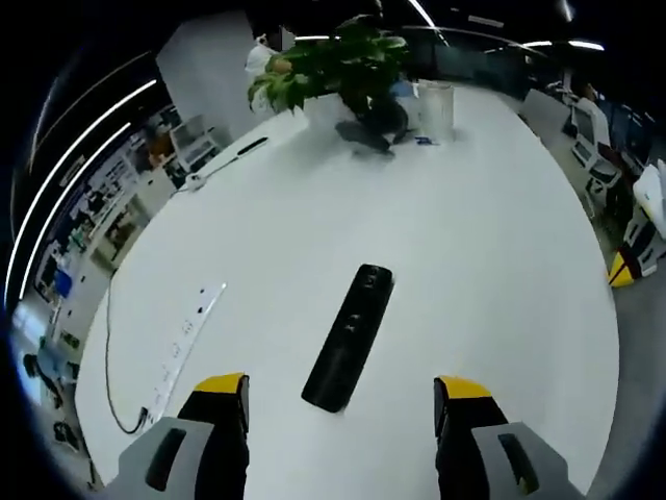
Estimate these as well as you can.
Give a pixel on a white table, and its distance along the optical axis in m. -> <500, 259>, 0.214 m
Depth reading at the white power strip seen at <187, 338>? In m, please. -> roughly 0.238 m
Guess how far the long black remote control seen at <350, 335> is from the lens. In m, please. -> roughly 0.192 m
